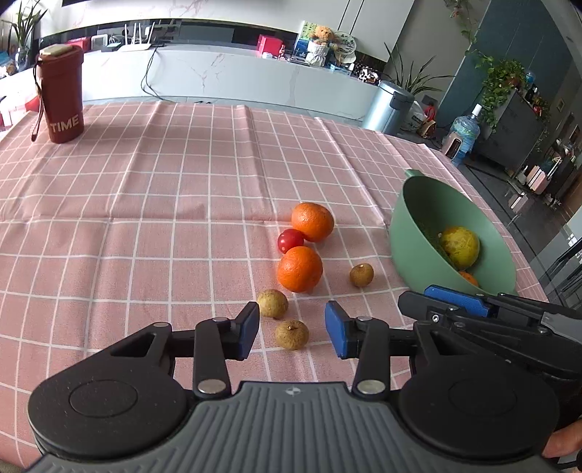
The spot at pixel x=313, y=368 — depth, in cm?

approx. 21.4 centimetres

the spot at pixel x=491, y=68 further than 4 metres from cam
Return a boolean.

false

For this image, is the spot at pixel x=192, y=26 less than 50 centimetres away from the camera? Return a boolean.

false

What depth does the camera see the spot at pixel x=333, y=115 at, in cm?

approx. 174.0 centimetres

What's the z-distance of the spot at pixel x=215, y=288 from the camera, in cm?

approx. 23.8 centimetres

